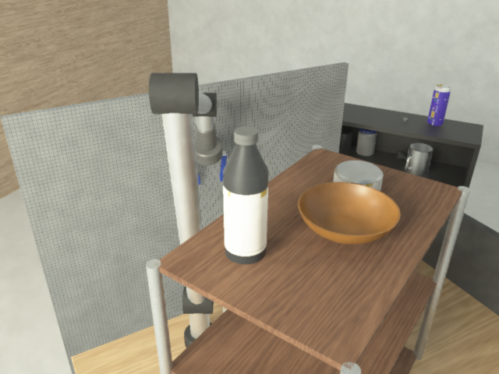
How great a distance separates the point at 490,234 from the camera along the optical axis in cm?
113.2

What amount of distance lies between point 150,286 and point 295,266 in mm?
209

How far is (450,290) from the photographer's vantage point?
4.097ft

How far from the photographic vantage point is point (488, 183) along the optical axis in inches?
134.85

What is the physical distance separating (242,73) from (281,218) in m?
3.76

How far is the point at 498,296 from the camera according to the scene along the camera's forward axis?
115.5cm

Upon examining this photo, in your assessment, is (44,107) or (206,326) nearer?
(206,326)

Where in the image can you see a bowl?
(348, 212)

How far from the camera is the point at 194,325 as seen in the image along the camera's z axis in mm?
1031

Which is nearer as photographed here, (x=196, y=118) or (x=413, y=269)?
(x=413, y=269)

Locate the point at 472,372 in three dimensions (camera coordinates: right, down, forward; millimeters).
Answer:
(492, 411, 1020)

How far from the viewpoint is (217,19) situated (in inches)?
165.25

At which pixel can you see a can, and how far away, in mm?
[359, 174], 808 mm

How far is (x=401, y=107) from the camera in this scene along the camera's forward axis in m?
3.83

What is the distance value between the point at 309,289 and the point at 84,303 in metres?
0.98

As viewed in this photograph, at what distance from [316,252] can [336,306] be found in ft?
0.36

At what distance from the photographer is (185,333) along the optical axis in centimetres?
106.7

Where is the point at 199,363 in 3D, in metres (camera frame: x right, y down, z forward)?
(-0.083, 0.292, 0.763)

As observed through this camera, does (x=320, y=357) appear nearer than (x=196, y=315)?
Yes
